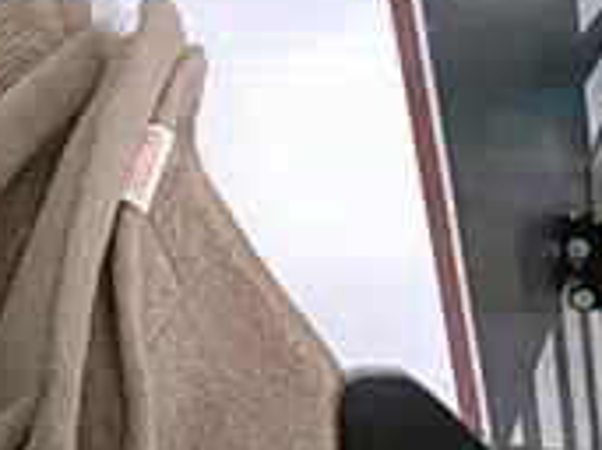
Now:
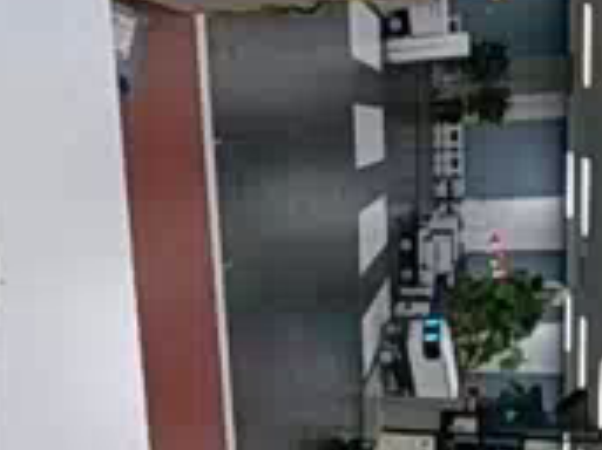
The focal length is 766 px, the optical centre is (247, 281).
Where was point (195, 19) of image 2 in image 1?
out of view
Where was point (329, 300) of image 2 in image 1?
[543, 73]
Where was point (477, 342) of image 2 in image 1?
out of view
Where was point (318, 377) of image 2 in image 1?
[540, 151]
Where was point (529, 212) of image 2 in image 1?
out of view
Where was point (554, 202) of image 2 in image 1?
out of view
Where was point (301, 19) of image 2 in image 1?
out of view
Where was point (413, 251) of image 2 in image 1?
out of view
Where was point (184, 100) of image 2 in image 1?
out of view
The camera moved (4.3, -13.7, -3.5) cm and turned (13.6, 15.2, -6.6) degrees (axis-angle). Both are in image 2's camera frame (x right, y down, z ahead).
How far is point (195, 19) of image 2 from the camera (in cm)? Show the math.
Match in image 1: out of view, so can't triangulate
Depth ≈ 302.3 cm
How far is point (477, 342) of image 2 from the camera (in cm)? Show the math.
Match in image 1: out of view, so can't triangulate
Depth ≈ 869.8 cm
